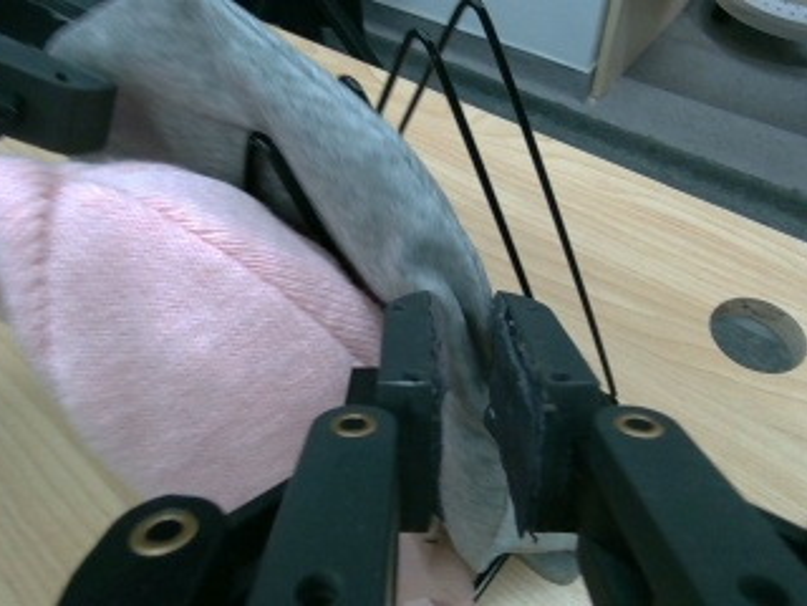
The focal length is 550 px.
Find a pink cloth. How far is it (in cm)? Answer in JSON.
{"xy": [195, 324], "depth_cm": 11.1}
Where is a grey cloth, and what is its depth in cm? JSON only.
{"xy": [218, 82], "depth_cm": 11.3}
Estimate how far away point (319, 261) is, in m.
0.11
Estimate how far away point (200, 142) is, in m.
0.14
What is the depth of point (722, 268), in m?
0.33
